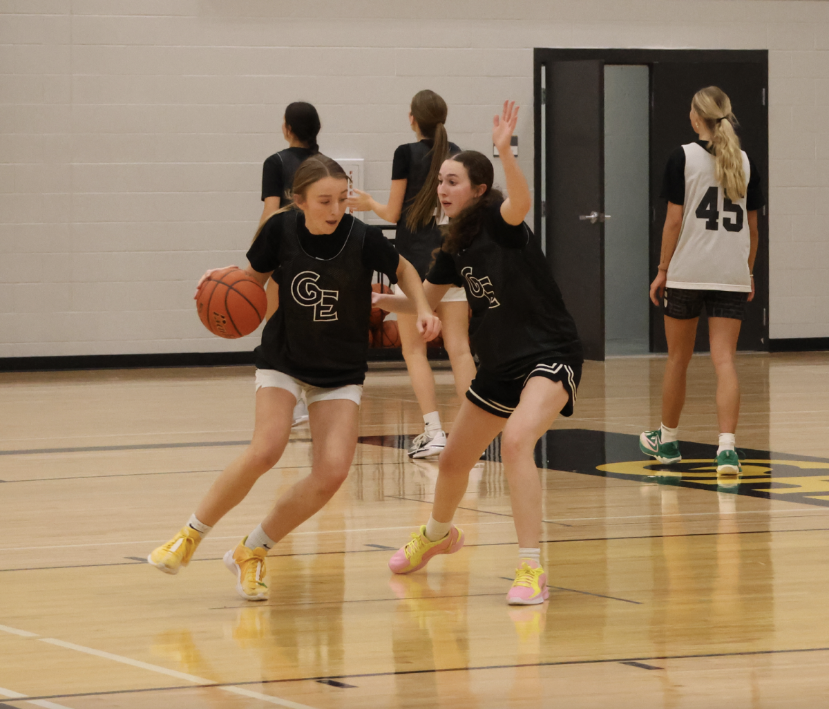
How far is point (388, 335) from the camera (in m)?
21.766
